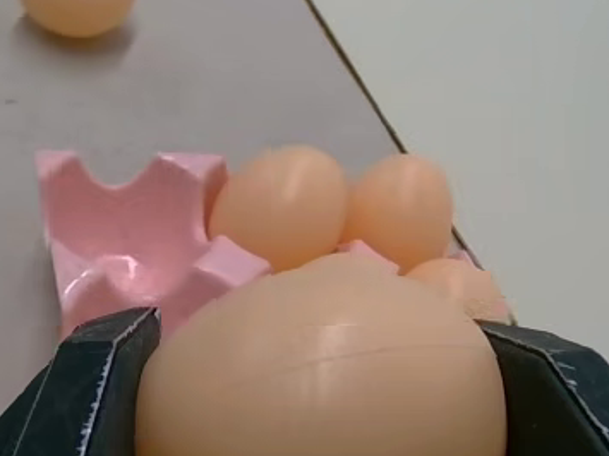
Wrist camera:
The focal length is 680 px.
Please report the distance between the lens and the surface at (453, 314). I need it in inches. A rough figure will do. 3
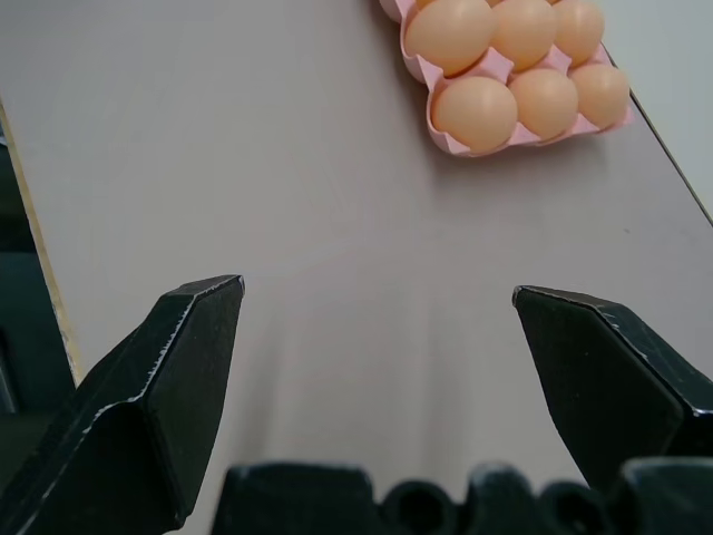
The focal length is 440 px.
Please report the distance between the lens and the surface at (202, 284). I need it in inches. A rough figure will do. 4
